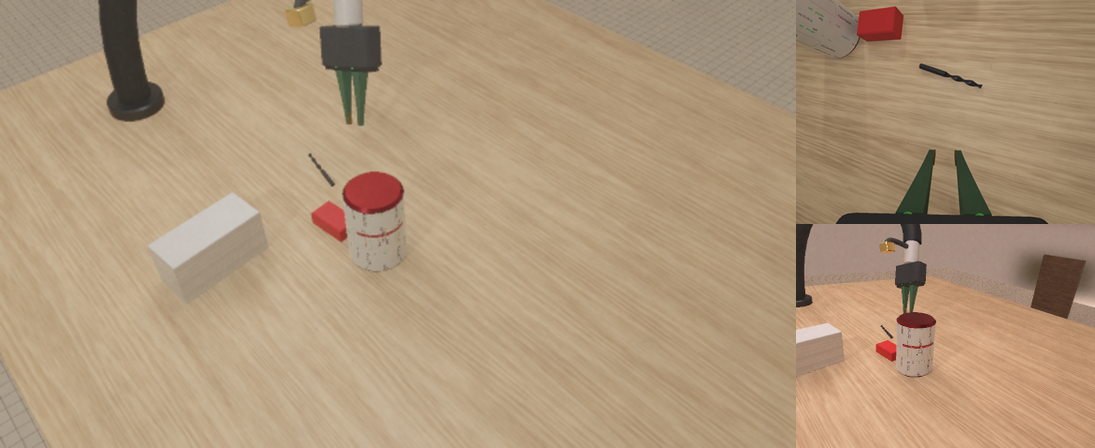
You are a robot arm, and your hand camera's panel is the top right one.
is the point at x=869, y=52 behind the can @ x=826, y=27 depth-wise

yes

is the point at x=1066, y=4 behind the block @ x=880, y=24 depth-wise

no

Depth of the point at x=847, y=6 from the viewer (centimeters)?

~26.3 cm

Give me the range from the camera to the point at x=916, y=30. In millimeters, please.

~222 mm

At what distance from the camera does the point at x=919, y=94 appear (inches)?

~8.4 in

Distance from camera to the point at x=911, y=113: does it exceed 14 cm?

yes

